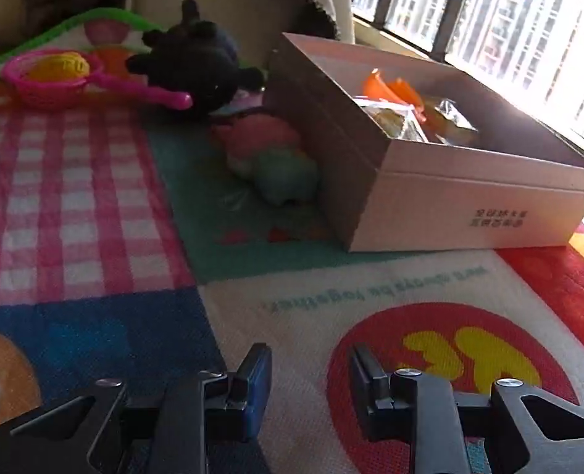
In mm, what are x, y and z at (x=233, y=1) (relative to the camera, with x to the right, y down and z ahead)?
(-63, -246, 435)

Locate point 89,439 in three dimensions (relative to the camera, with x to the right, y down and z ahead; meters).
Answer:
(-0.035, 0.035, 0.069)

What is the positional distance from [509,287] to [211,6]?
0.387 metres

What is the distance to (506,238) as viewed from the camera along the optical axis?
28.3 centimetres

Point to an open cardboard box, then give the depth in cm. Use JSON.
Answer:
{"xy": [430, 198], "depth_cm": 23.8}

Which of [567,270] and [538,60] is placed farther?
[538,60]

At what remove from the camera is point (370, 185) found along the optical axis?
22.4 centimetres

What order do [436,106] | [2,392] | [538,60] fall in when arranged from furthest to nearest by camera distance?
[538,60] > [436,106] > [2,392]

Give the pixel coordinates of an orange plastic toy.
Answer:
(393, 87)

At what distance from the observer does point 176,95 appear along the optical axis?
292 mm

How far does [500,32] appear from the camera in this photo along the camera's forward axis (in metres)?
2.306

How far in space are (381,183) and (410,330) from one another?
0.073 m

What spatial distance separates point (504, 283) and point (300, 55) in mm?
205

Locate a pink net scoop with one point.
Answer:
(54, 78)

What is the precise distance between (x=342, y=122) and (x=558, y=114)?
2389 millimetres

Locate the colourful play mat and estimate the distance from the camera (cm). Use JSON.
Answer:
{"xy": [60, 204], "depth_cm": 22.6}

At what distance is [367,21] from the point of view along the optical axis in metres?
3.193

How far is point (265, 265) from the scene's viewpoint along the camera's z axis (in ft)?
0.742

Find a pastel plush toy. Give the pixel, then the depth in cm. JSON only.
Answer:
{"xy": [273, 158], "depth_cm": 26.0}

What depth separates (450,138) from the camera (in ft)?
1.134

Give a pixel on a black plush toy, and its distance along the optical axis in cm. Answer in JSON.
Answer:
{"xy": [196, 63], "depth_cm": 29.1}

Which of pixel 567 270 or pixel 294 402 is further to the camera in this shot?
pixel 567 270

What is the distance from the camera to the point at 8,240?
0.641 ft
